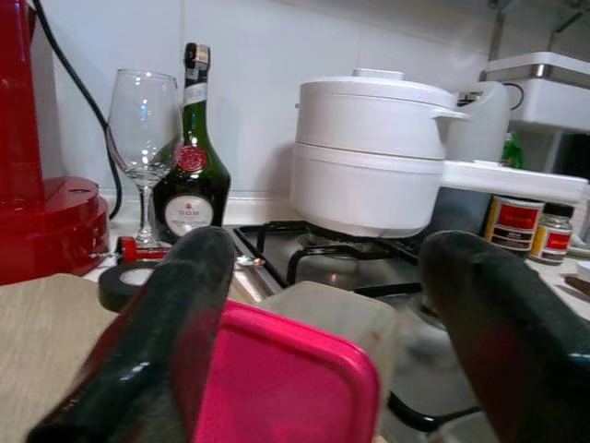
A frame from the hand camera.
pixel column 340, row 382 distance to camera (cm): 10.6
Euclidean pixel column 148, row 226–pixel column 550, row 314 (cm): 42.7
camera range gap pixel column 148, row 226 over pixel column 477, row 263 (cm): 35.6
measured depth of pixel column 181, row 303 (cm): 6.5
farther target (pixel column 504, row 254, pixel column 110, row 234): pixel column 110, row 234
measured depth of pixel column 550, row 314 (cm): 6.2
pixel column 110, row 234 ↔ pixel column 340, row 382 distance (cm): 40.7
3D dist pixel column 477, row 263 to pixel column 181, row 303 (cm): 5.8
